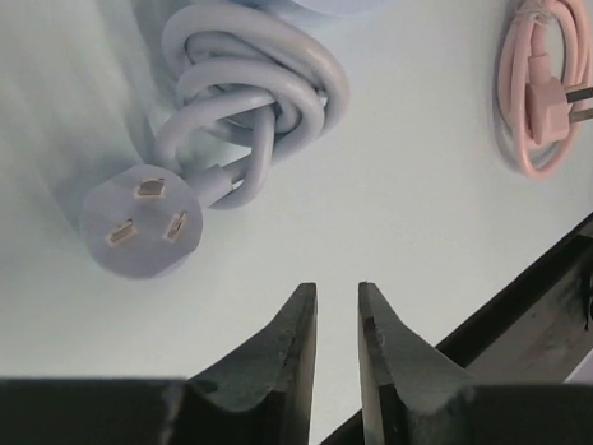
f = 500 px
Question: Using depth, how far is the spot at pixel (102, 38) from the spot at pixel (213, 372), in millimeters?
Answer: The vector from the spot at pixel (102, 38) to the spot at pixel (213, 372) has a length of 121 mm.

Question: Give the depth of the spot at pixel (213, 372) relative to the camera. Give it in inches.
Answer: From the lens, the spot at pixel (213, 372) is about 3.3 in away.

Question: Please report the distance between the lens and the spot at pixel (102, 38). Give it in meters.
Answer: From the viewpoint of this photo, the spot at pixel (102, 38) is 0.160 m away.

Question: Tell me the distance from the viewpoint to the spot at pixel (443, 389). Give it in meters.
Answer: The spot at pixel (443, 389) lies at roughly 0.071 m from the camera.

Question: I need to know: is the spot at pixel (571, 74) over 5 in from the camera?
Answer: Yes

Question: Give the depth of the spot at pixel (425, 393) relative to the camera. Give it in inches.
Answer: The spot at pixel (425, 393) has a depth from the camera of 2.7 in.

